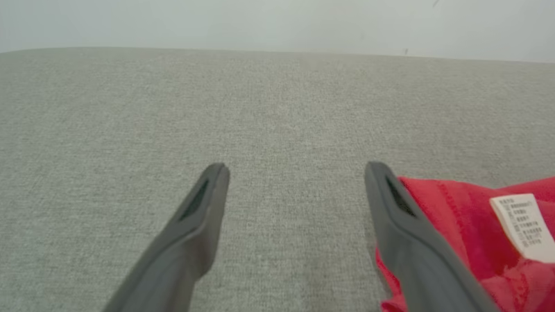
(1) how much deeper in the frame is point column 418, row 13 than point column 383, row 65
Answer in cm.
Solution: ~25.5 cm.
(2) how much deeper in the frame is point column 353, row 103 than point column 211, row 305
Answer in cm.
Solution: ~11.8 cm.
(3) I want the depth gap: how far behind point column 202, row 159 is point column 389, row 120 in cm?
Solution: ~3.6 cm.
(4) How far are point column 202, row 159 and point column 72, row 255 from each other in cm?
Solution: ~8.1 cm.
